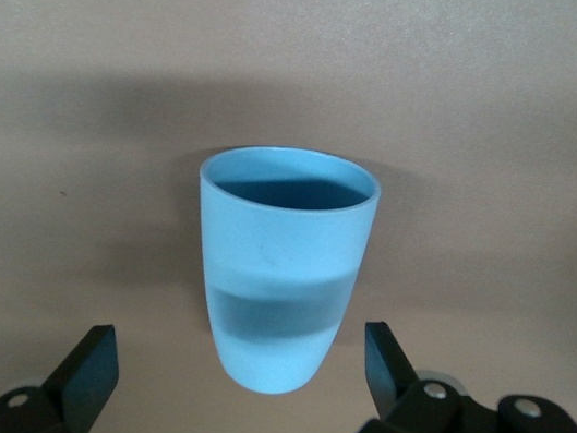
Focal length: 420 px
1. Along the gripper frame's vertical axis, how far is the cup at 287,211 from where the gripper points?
up: 4.7 cm
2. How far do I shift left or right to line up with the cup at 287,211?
right: 1.8 cm
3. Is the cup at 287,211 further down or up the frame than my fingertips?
up
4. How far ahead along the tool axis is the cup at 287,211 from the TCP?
0.9 cm
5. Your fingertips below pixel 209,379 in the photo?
no
